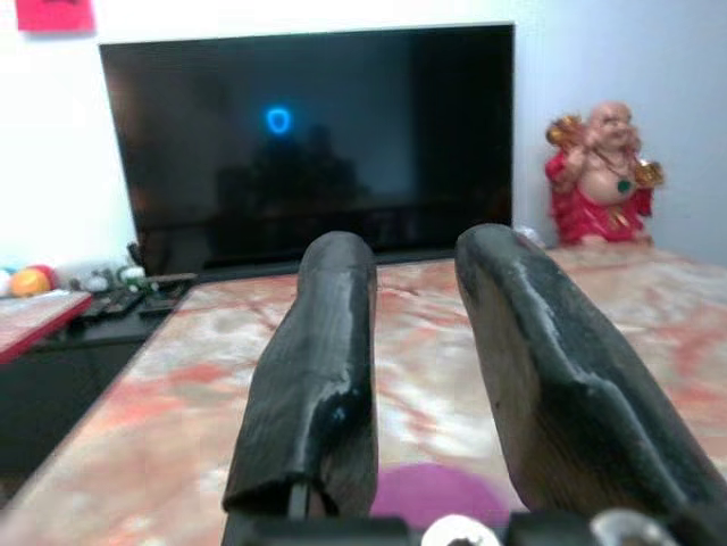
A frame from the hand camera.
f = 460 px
what is distance of the point at x=145, y=484 to the camera
Answer:
35.6 centimeters
Distance, the point at x=512, y=327 to the point at x=717, y=363?
Answer:
51.0 centimeters
What distance is the point at x=606, y=121 from the camera at?
Answer:
123.8 centimeters
need distance the point at x=606, y=121 to the point at x=17, y=276
Answer:
165.8 centimeters
Ranking the point at x=548, y=178 and the point at x=512, y=327 by distance from the camera, which comes out farther?
Answer:
the point at x=548, y=178
Looking at this photo, what's the depth of the point at x=677, y=289?
Answer:
65.2 centimeters
farther from camera: the point at x=717, y=363 or the point at x=17, y=276?
Answer:
the point at x=17, y=276
